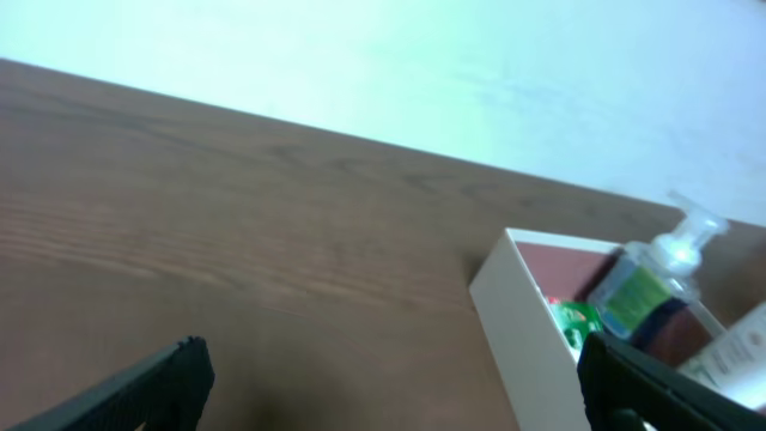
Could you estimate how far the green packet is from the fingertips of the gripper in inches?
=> 14.3
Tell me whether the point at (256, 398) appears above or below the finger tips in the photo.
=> below
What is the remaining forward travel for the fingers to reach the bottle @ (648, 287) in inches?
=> 9.3
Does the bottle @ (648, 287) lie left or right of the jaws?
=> right
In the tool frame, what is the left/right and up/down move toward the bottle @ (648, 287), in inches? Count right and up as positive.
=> [10.1, -6.2]
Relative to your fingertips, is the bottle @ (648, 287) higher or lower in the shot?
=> higher
